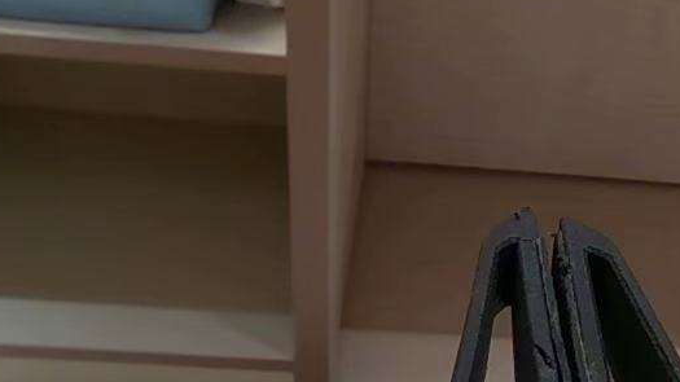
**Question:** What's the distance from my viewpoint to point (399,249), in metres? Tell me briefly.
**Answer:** In this image, the depth of point (399,249) is roughly 1.19 meters.

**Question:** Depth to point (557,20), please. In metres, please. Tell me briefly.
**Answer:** From where the picture was taken, point (557,20) is about 1.22 meters away.

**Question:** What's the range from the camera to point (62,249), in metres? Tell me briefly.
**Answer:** Looking through the camera, point (62,249) is about 1.06 meters away.

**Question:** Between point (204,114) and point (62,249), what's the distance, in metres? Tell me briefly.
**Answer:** The Euclidean distance from point (204,114) to point (62,249) measures 0.33 meters.

